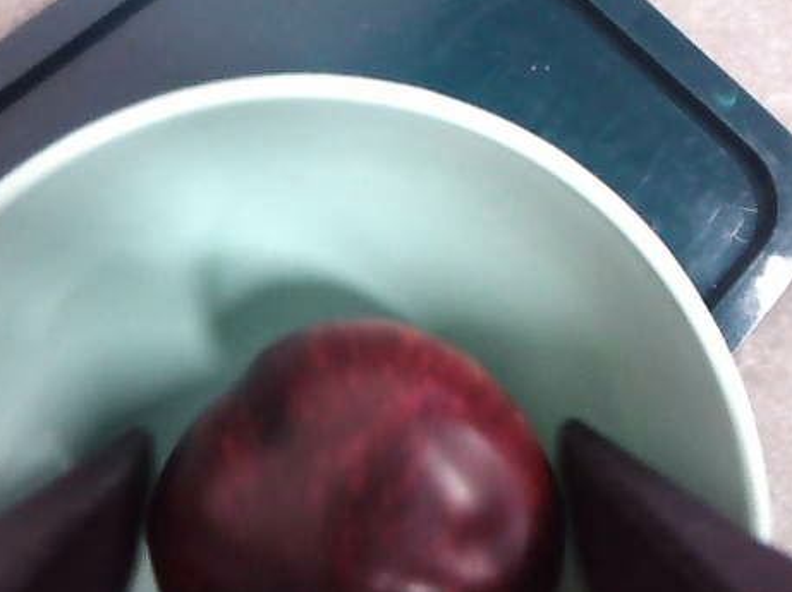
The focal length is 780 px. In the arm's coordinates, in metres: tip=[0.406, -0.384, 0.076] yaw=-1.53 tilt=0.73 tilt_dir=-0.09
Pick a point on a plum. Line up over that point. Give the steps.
Plum: pixel (354, 507)
Spot straight below the gripper: (364, 445)
Offset right in the image ≈ -0.004 m
Offset up in the image ≈ -0.011 m
Image right, in the arm's axes = (cos(yaw), sin(yaw)) = (cos(-1.53), sin(-1.53)) = (0.041, -0.999)
Image up, in the arm's axes = (-sin(yaw), cos(yaw)) = (0.999, 0.041)
Move = offset right × image right + offset up × image up = -0.004 × (0.041, -0.999) + (-0.011) × (0.999, 0.041) = (-0.011, 0.004) m
New position = tip + move = (0.406, -0.384) + (-0.011, 0.004) = (0.395, -0.380) m
Length of the move = √((-0.011)² + 0.004²) = 0.012 m
Lined up before moving (within 0.02 m)? 0.012 < 0.02, so yes
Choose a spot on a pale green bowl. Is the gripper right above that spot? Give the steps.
Pale green bowl: pixel (311, 189)
Spot straight below the gripper: (364, 445)
Offset right in the image ≈ -0.009 m
Offset up in the image ≈ 0.046 m
Image right, in the arm's axes = (cos(yaw), sin(yaw)) = (cos(-1.53), sin(-1.53)) = (0.041, -0.999)
Image up, in the arm's axes = (-sin(yaw), cos(yaw)) = (0.999, 0.041)
Move = offset right × image right + offset up × image up = -0.009 × (0.041, -0.999) + 0.046 × (0.999, 0.041) = (0.046, 0.011) m
New position = tip + move = (0.406, -0.384) + (0.046, 0.011) = (0.452, -0.373) m
Length of the move = √(0.046² + 0.011²) = 0.047 m
Lined up (within 0.02 m)? 0.047 ≥ 0.02, so no
